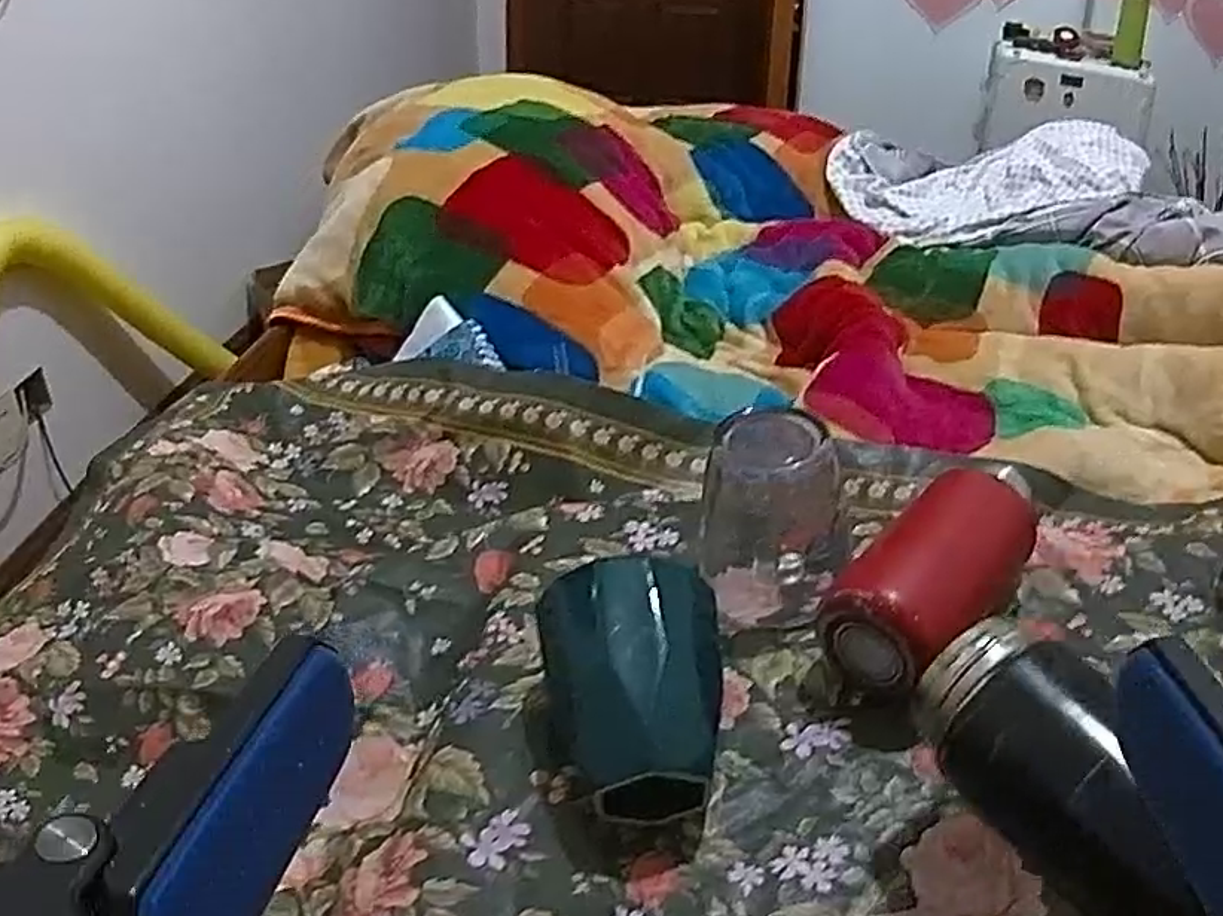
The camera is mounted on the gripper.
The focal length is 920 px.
- Horizontally in the photo, is the path from the red flask to the dark green cup to the right or to the left?
- Left
- Does the dark green cup have a width above 30 mm? True or false?
- True
